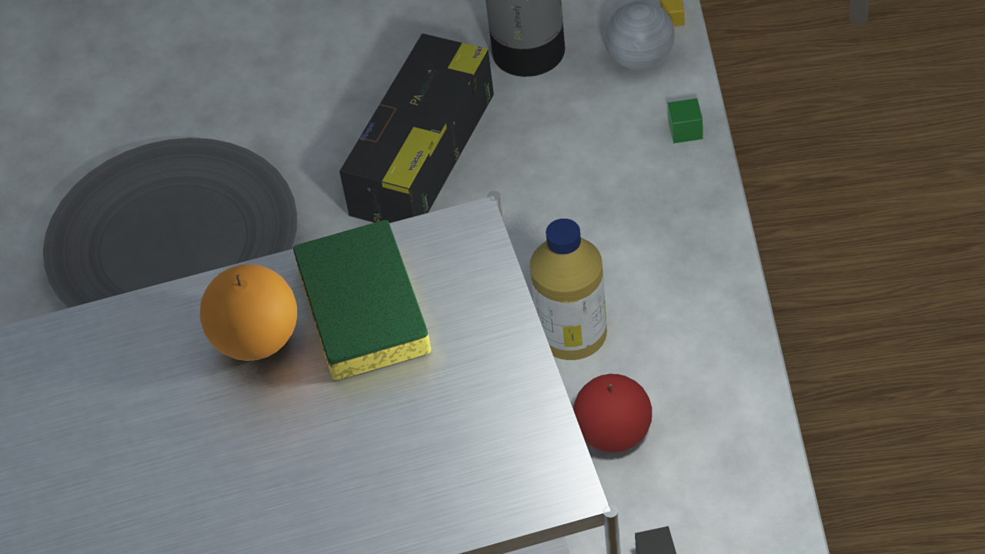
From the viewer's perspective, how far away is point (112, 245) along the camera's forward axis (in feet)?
6.484

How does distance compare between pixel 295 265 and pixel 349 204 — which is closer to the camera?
pixel 295 265

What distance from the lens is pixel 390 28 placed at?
2.139m

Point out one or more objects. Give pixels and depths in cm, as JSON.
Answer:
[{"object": "sponge", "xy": [362, 300], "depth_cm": 147.3}, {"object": "bottle", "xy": [569, 292], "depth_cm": 176.9}]

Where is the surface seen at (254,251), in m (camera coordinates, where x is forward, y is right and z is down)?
(1.950, -0.229, -0.024)

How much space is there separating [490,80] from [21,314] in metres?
0.517

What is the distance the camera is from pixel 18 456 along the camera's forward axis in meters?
1.444

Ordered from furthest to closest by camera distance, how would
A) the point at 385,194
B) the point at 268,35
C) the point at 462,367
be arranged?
the point at 268,35, the point at 385,194, the point at 462,367

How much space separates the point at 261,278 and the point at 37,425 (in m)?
0.195

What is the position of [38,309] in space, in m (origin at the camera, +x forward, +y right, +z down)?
(1.939, -0.434, 0.031)

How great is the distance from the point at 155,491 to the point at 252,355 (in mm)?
118

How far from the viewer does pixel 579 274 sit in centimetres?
176.6

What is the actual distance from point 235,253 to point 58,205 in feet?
0.621

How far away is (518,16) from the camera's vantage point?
79.18 inches

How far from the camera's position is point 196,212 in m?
1.994

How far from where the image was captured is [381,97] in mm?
2077

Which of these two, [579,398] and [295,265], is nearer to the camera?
[295,265]

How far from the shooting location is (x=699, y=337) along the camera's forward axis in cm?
185.1
